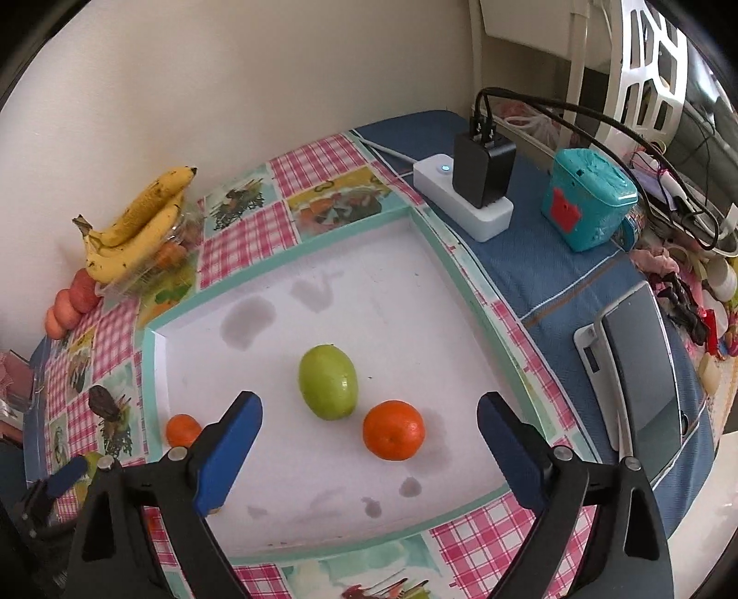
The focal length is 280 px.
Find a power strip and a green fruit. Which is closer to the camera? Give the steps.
Power strip: at (431, 173), depth ≈ 26.4 cm
Green fruit: at (329, 387), depth ≈ 16.8 cm
Depths: 16.8 < 26.4
Closer: green fruit
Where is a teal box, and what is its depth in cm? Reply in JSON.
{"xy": [590, 196], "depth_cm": 17.2}
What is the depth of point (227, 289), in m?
0.236
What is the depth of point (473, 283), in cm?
22.7
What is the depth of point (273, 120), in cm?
33.4
